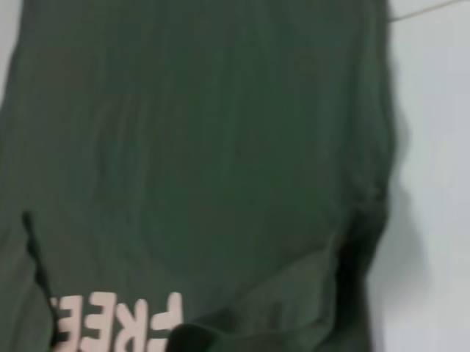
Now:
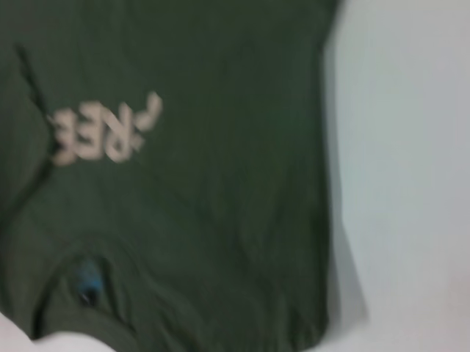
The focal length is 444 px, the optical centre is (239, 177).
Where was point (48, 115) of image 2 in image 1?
[53, 298]
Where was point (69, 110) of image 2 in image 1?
[78, 296]
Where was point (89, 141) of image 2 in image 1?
[97, 336]
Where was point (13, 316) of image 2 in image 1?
out of view
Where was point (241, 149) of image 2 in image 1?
out of view
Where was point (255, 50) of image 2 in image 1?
[289, 267]
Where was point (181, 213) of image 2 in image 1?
out of view
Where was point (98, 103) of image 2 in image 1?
[112, 294]
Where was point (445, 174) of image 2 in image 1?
out of view
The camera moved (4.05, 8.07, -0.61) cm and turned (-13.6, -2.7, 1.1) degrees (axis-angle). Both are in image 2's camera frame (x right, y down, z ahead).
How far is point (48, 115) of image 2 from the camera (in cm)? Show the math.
Match in image 1: (53, 298)
Lens distortion: small
Without the rotation = (53, 298) rotated by (13.6, 2.7, -1.1) degrees = (84, 192)
Disparity in y = 192 - 115 = 77 px
Pixels from centre = 192 - 177 = 15 px
Depth = (focal length * move down - pixels from centre * move ahead) / disparity = (444 * 8.07 - 15 * (-0.61)) / 77 = (3583.08 - (-9.15)) / 77 = 3592.23 / 77 = 46.7 cm
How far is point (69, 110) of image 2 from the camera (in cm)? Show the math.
Match in image 1: (78, 296)
Lens distortion: small
Without the rotation = (78, 296) rotated by (13.6, 2.7, -1.1) degrees = (108, 190)
Disparity in y = 190 - 110 = 80 px
Pixels from centre = 190 - 177 = 13 px
Depth = (focal length * move down - pixels from centre * move ahead) / disparity = (444 * 8.07 - 13 * (-0.61)) / 80 = (3583.08 - (-7.93)) / 80 = 3591.01 / 80 = 44.9 cm
